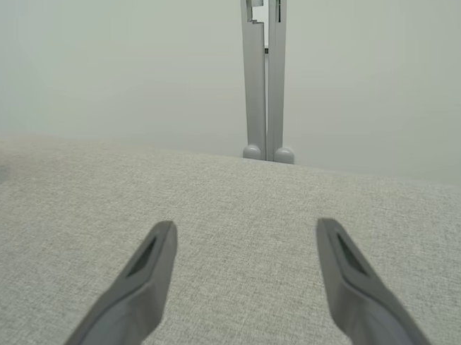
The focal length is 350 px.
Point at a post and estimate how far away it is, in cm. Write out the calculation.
Location: (261, 56)
Endpoints: (243, 57), (285, 56)
Size in the image = √((285 − 243)² + (57 − 56)²) = 42 px
Physical size ≈ 7.6 cm
Distance from the camera = focal length × physical size ÷ size in the image = 350 × 7.6 ÷ 42 = 63.3 cm
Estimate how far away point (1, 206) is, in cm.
31.5
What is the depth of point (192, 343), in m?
0.185
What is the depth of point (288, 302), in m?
0.204
